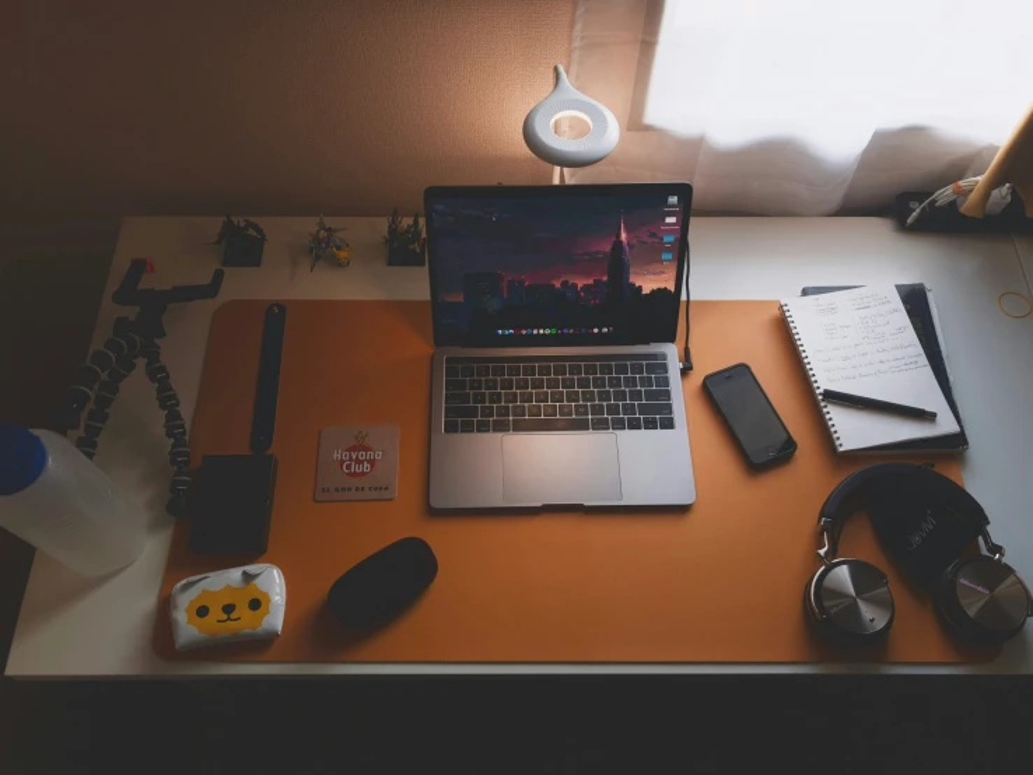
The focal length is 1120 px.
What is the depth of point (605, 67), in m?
1.320
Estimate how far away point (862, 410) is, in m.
1.309
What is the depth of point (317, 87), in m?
1.363
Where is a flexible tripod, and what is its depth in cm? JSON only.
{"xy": [125, 363], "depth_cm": 126.8}
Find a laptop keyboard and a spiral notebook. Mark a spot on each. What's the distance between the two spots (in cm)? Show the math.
Laptop keyboard: at (559, 392), depth ≈ 132.1 cm
Spiral notebook: at (867, 365), depth ≈ 133.0 cm
Offset in the image plane ≈ 36.8 cm
Depth offset = 133.0 − 132.1 = 0.9 cm
Total distance = √(offset in the image plane² + depth offset²) = √(36.8² + 0.9²) = 36.8 cm
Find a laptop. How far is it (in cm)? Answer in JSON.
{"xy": [559, 346], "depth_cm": 134.2}
